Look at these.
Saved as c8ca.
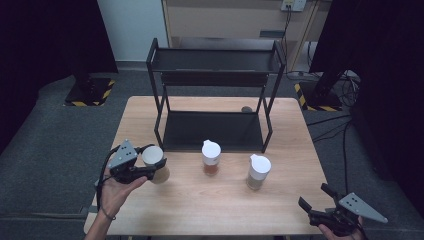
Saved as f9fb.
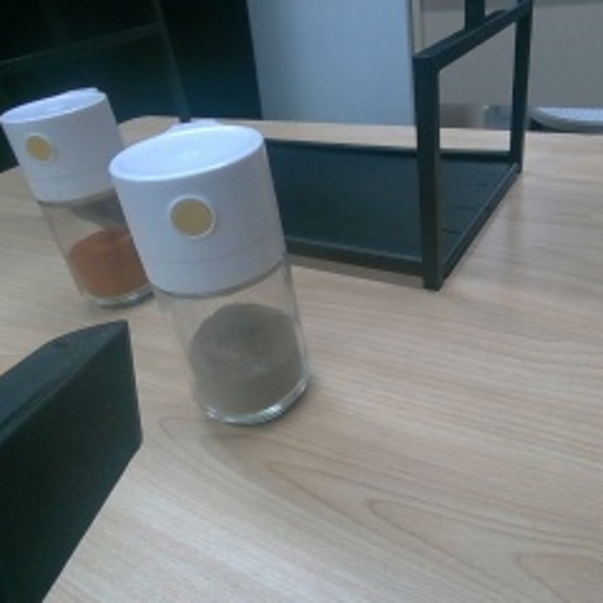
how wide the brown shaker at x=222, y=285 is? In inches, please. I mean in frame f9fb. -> 2.4 inches
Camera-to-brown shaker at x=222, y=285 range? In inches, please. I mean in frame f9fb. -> 9.7 inches
